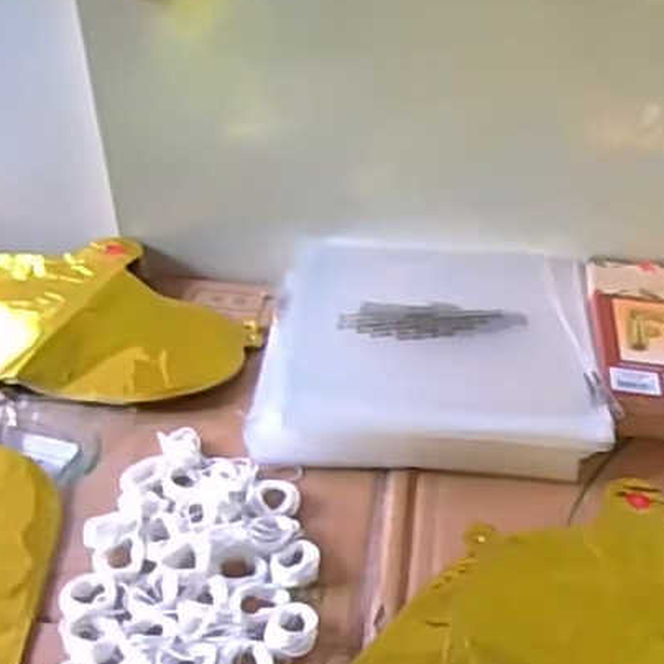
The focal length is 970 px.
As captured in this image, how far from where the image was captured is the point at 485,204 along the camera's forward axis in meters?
0.831

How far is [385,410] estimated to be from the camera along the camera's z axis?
2.034 ft

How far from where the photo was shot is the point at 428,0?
785 millimetres

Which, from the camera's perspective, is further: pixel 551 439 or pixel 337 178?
pixel 337 178

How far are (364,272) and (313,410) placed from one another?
0.512 feet

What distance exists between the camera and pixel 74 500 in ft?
1.950

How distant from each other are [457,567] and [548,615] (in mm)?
59

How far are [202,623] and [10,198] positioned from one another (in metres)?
0.550

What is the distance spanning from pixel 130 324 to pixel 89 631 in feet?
0.883

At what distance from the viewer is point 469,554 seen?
1.791 feet

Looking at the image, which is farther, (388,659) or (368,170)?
(368,170)

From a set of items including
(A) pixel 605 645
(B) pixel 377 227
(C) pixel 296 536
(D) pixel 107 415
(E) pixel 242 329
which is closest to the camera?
(A) pixel 605 645

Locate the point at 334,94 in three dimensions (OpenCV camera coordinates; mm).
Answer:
(3, -185, 770)

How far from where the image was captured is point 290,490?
59.0 centimetres

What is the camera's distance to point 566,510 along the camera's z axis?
0.579m

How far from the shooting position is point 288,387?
0.629 m

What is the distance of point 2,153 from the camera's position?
0.914m

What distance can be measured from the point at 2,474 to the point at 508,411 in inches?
12.28

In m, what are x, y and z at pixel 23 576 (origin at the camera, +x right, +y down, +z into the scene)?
(-0.167, 0.133, 0.546)

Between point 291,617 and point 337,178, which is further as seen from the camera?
point 337,178

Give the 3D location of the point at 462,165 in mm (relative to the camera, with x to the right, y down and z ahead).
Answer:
(111, -141, 822)

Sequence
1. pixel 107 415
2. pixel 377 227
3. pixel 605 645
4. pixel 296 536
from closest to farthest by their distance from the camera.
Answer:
pixel 605 645, pixel 296 536, pixel 107 415, pixel 377 227

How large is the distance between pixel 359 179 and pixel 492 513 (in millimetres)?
319
